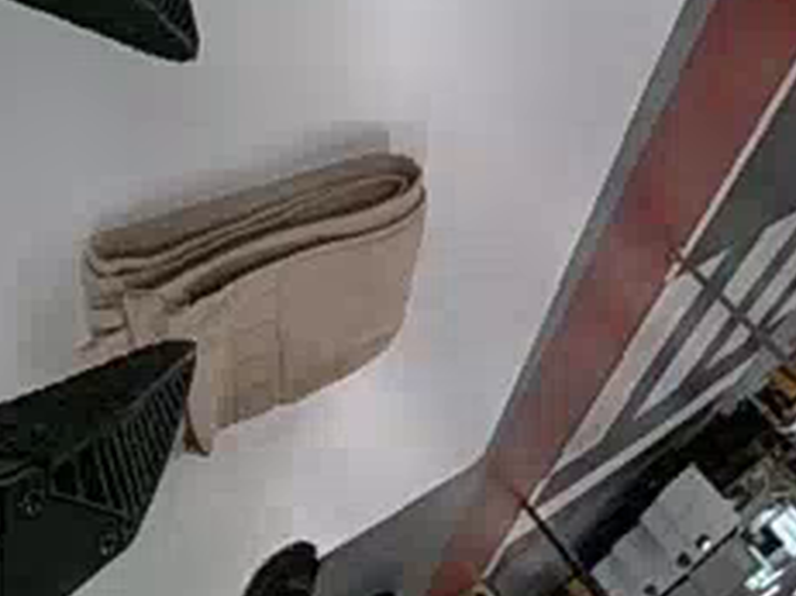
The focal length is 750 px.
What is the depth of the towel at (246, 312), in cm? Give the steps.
True size ≈ 20.7 cm
Edges: (77, 355), (411, 272)
Apparent size = sqrt((411 - 77)^2 + (355 - 272)^2) = 344 px
Distance = focal length * true size / apparent size = 750 * 20.7 / 344 = 45.1 cm
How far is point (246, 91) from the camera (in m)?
0.37
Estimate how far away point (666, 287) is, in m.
3.94
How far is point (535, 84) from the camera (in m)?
0.52
